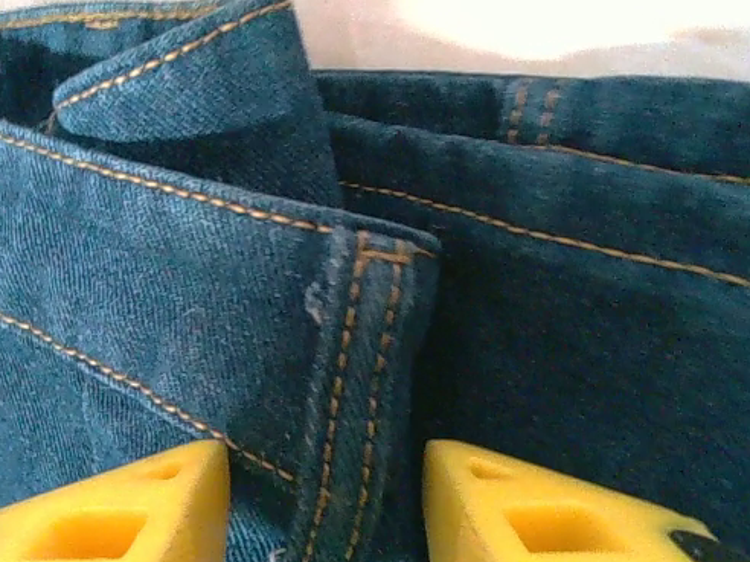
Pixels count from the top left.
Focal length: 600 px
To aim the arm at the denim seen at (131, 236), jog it 1.2 inches left and 1.3 inches up.
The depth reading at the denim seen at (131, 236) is 3.6 inches.
